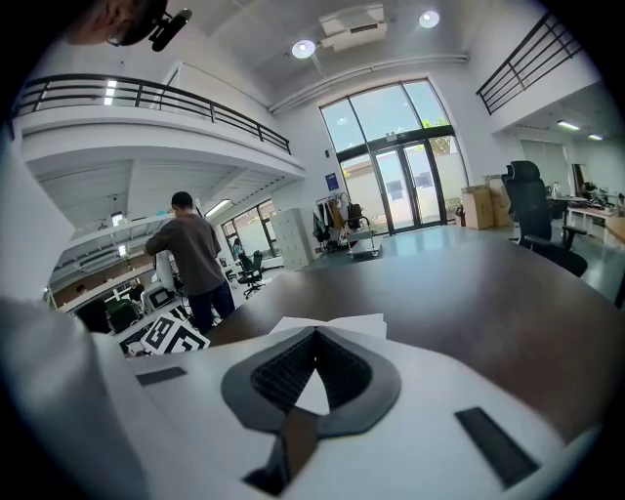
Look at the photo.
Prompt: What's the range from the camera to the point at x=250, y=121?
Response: 2.44 m

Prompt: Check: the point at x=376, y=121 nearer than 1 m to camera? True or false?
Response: False

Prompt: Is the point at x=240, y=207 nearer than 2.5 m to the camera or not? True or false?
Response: False

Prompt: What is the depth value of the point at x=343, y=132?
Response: 3.54 m

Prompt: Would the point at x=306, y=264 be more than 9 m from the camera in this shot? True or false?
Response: False

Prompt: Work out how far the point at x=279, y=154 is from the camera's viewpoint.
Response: 2.85 m

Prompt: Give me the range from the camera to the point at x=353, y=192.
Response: 4.02 m

